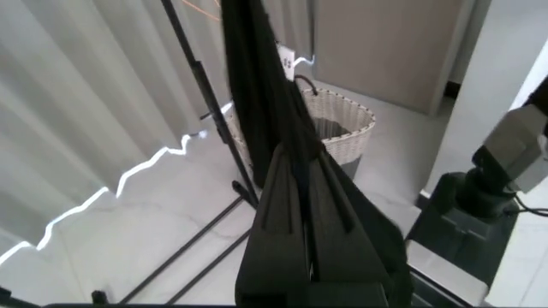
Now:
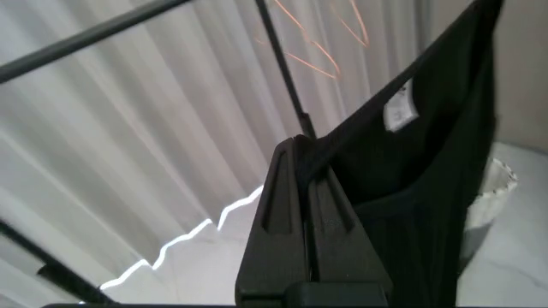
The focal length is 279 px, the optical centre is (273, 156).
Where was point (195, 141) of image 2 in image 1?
[77, 100]
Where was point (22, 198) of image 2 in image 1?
out of view
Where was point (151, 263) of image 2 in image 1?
[34, 244]
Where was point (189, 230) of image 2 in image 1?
[82, 202]
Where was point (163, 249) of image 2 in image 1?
[49, 226]
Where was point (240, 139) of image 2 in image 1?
[133, 98]
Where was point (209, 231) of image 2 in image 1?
[105, 199]
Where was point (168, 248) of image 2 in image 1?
[55, 224]
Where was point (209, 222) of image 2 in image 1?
[105, 190]
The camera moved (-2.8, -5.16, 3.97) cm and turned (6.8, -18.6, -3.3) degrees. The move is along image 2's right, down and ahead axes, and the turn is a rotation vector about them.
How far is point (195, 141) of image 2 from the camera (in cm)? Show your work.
Match in image 1: (77, 100)
Lens distortion: small
Corrected for the turn = (77, 100) rotated by (-6.8, 18.6, 3.3) degrees = (194, 133)
Disparity in y = 133 - 141 = -8 px, too small to triangulate
Depth ~ 143.7 cm
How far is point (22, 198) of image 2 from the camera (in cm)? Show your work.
Match in image 1: out of view, so can't triangulate
Depth ~ 119.9 cm
